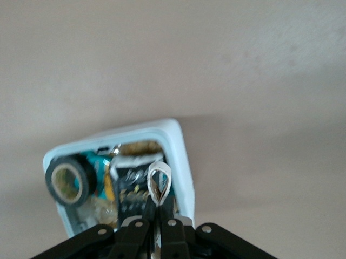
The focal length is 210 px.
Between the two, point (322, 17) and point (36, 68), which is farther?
point (36, 68)

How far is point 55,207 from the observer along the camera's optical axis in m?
0.389

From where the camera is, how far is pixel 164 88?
1.040 ft

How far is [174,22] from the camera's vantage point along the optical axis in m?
0.296

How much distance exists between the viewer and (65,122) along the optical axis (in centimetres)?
35.1

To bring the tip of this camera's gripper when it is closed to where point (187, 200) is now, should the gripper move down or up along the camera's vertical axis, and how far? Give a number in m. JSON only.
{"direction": "down", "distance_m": 0.023}

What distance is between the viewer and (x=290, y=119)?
0.993 feet

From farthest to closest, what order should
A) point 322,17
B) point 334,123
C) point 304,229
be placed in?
point 304,229 → point 334,123 → point 322,17

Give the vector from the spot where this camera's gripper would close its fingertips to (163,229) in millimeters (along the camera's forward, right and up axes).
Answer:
(-54, 5, 8)

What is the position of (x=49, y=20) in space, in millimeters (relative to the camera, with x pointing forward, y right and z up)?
(319, -193, 169)

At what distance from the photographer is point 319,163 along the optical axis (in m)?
0.310

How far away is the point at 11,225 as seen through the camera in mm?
410

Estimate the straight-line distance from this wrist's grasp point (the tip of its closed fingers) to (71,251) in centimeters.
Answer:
7.9

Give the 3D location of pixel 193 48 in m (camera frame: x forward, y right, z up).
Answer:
(0.300, 0.028, 0.118)

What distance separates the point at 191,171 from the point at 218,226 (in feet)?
0.750

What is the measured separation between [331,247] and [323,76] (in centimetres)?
27.1

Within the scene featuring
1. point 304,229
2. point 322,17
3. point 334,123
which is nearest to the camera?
point 322,17

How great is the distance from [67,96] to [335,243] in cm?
49.2

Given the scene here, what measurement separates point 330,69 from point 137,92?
274 millimetres

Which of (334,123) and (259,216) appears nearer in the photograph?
(334,123)

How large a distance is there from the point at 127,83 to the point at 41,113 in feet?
0.534

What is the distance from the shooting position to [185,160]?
307 millimetres

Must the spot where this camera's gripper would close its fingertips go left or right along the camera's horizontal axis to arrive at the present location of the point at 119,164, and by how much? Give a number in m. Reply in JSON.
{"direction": "left", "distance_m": 0.043}

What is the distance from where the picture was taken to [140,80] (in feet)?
1.048

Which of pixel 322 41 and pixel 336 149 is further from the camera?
pixel 336 149

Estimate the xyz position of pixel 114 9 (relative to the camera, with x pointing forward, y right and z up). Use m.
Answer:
(0.303, -0.088, 0.177)

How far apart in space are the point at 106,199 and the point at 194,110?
173mm
